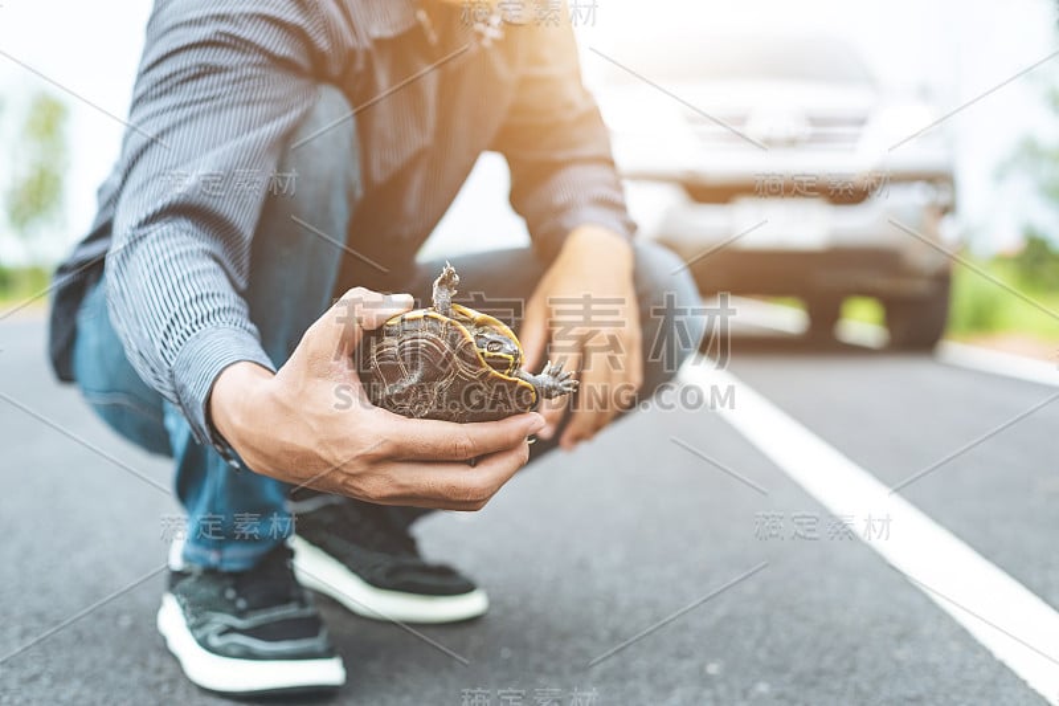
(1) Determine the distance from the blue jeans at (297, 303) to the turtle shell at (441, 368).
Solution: 0.39 m
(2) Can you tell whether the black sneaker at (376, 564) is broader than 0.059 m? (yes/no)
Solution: yes
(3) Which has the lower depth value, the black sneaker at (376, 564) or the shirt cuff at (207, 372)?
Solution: the shirt cuff
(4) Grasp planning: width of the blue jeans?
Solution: 0.36 m
